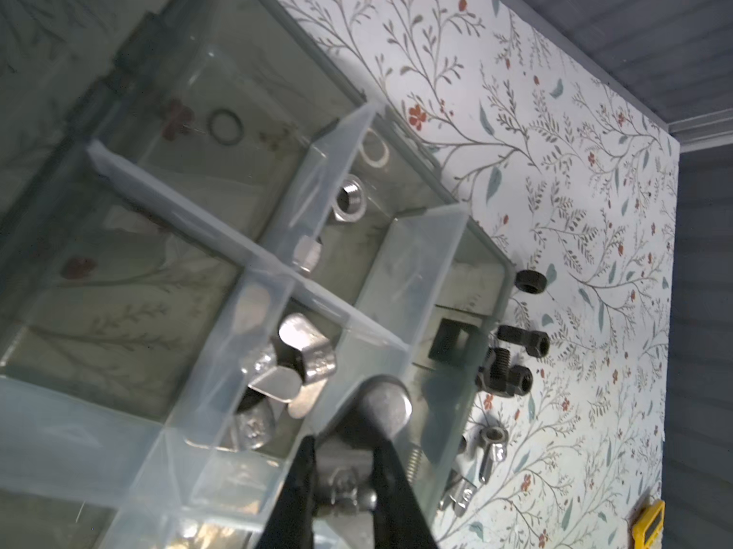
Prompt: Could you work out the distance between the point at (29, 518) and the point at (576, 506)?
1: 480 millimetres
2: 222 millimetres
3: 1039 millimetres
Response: 1

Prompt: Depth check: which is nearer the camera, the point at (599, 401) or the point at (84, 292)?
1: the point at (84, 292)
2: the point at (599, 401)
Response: 1

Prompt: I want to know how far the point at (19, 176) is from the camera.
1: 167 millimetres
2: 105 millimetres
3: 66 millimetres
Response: 2

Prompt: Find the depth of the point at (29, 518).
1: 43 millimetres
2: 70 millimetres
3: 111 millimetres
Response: 3

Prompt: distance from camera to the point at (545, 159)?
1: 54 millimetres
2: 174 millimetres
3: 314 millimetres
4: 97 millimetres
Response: 3

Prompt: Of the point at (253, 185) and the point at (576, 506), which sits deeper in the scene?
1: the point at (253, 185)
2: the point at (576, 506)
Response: 2

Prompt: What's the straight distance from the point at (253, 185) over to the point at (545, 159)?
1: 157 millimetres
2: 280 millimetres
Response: 2

